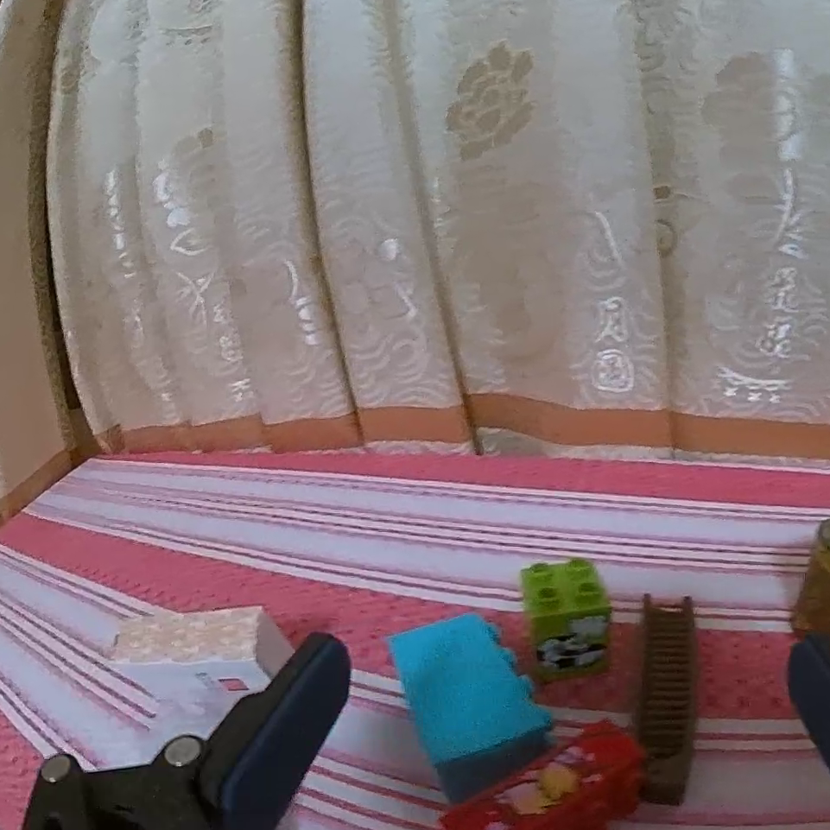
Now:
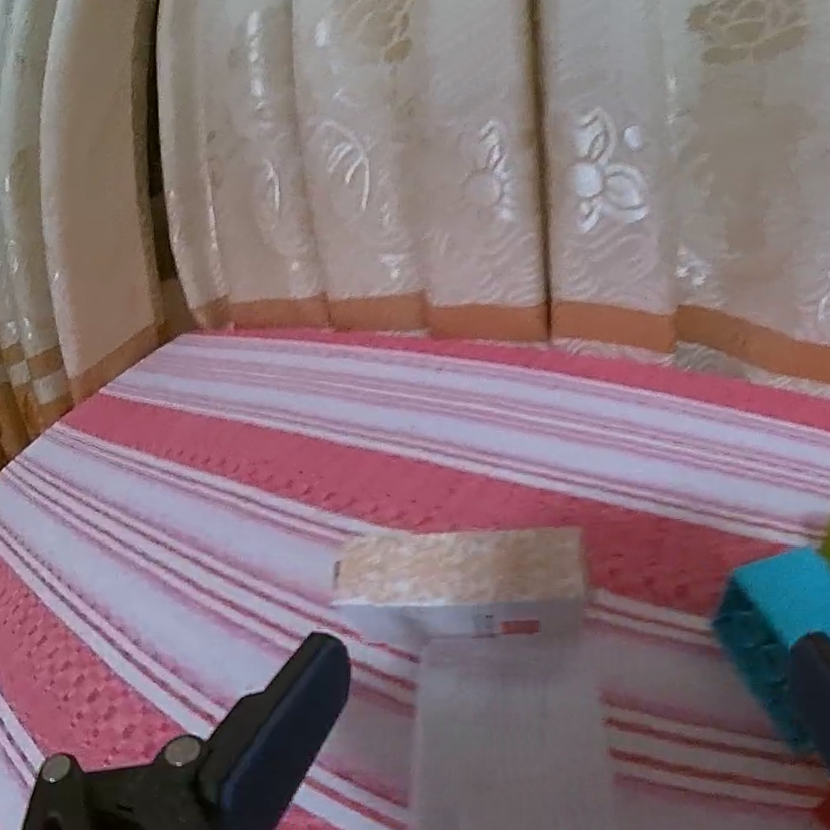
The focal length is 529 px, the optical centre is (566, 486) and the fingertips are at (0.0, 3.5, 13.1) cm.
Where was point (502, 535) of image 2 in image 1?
[218, 614]
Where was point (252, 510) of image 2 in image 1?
[108, 607]
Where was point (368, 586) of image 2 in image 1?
[130, 651]
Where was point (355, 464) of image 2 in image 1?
[182, 567]
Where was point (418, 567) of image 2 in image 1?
[158, 637]
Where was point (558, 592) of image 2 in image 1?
[235, 654]
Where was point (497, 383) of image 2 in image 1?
[307, 490]
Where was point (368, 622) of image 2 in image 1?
[145, 678]
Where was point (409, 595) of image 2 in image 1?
[150, 657]
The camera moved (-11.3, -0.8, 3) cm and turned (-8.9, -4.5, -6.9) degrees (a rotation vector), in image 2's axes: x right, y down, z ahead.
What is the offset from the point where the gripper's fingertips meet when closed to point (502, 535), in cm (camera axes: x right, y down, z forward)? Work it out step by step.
Same point in image 1: (218, 614)
Lens distortion: too large to triangulate
Depth ≈ 15.9 cm
Right of the camera = (x - centre x) × depth / focal length = (502 - 566) × 15.9 / 529 = -1.9 cm
Down from the camera = (y - centre y) × depth / focal length = (535 - 486) × 15.9 / 529 = 1.5 cm
Offset = (right, down, depth) - fingertips = (-1.9, 1.5, 15.9) - (0.0, 3.5, 13.1) = (-1.9, -2.0, 2.8) cm
Between the fingers? no
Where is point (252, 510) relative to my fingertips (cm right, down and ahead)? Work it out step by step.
Same point in image 1: (108, 607)
Lens distortion: too large to triangulate
Depth ≈ 22.4 cm
Right of the camera ≈ -15.2 cm
Down from the camera ≈ 1.2 cm
Offset = (right, down, depth) - fingertips = (-15.2, 1.2, 22.4) - (0.0, 3.5, 13.1) = (-15.2, -2.3, 9.3) cm
Between the fingers? no
